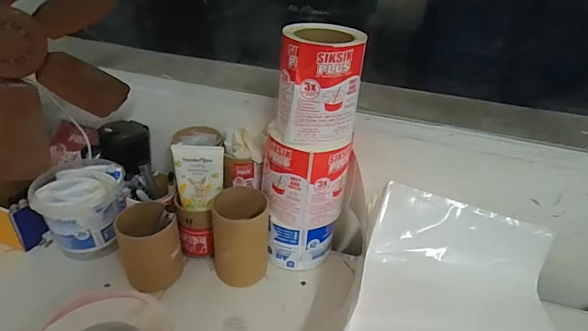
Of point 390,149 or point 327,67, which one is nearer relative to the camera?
point 327,67

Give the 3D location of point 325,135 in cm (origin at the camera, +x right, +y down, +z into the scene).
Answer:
(4.2, -3.9, 51.4)

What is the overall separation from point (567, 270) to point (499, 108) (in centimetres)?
28.2

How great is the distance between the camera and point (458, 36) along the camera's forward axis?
258.9 centimetres

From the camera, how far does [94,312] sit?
397 millimetres

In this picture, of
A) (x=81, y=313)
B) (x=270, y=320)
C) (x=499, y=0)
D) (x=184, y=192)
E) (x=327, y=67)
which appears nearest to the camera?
(x=81, y=313)

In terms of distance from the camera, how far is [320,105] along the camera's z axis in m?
0.491

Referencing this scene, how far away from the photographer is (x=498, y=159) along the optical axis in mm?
563

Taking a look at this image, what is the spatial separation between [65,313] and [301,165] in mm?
309

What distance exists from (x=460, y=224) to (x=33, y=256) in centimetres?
66.9

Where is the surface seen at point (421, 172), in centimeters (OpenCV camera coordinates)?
(19.8, 1.0, 61.4)

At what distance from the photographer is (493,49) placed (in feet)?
8.378

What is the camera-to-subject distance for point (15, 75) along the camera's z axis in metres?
0.461

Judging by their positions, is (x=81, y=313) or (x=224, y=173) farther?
(x=224, y=173)

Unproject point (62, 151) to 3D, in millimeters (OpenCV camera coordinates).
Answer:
(-441, -27, 753)

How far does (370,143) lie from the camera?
0.617m

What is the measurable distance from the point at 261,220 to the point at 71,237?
29.3cm

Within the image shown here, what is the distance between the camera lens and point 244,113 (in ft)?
2.146

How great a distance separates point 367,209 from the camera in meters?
0.662

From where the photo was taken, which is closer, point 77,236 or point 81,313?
point 81,313

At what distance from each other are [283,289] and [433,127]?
1.072 feet

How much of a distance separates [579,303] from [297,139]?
522mm

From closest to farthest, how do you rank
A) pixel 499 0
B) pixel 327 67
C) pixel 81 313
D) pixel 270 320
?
1. pixel 81 313
2. pixel 327 67
3. pixel 270 320
4. pixel 499 0
